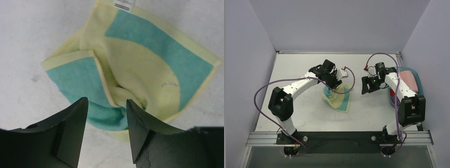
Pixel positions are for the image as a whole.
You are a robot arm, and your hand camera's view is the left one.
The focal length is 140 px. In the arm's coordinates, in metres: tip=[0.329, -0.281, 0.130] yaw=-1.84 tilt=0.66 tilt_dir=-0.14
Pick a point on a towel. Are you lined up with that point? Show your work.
Towel: at (147, 67)
Spot straight below the gripper: (114, 82)
Error right in the image ≈ 0.057 m
Error up in the image ≈ 0.027 m
Image right, in the arm's axes = (cos(yaw), sin(yaw)) = (cos(-1.84), sin(-1.84)) = (-0.266, -0.964)
Image up, in the arm's axes = (-sin(yaw), cos(yaw)) = (0.964, -0.266)
Move = error right * image right + error up * image up = 0.057 * (-0.266, -0.964) + 0.027 * (0.964, -0.266) = (0.011, -0.062) m
Goal = tip + move = (0.329, -0.281) + (0.011, -0.062) = (0.340, -0.343) m
Length of the move = sqrt(0.011^2 + (-0.062)^2) = 0.063 m
Lined up (within 0.02 m)? 0.063 >= 0.02, so no
